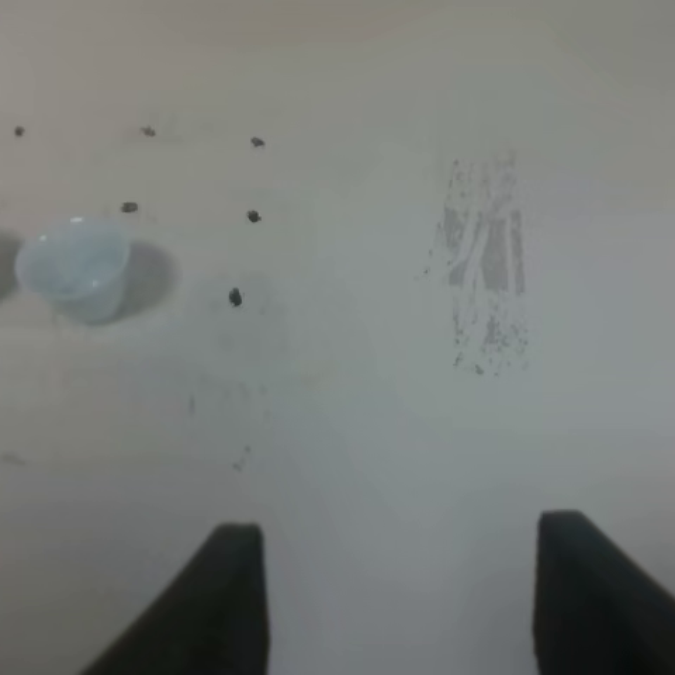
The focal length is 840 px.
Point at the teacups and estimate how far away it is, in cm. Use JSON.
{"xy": [75, 269], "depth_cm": 46.8}
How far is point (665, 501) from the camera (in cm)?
39.2
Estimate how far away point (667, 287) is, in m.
0.47
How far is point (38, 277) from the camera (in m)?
0.45
